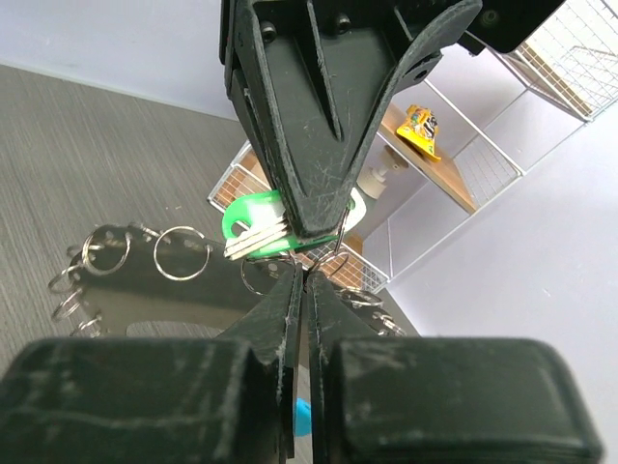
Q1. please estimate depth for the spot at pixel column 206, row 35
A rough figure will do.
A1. About 69 cm from the camera.

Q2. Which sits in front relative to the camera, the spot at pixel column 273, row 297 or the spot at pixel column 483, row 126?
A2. The spot at pixel column 273, row 297 is closer.

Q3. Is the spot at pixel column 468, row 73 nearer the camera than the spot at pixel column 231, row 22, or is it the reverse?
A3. The spot at pixel column 231, row 22 is closer to the camera.

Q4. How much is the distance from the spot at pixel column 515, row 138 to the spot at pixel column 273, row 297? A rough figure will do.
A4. About 64 cm apart.

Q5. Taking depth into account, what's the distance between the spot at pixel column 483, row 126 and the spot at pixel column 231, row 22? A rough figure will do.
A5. Close to 62 cm.

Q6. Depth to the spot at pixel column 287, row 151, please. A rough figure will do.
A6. Somewhere near 12 cm.

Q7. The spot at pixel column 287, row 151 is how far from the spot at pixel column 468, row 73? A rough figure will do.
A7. About 65 cm.

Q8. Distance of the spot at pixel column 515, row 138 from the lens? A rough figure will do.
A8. 62 cm or so.

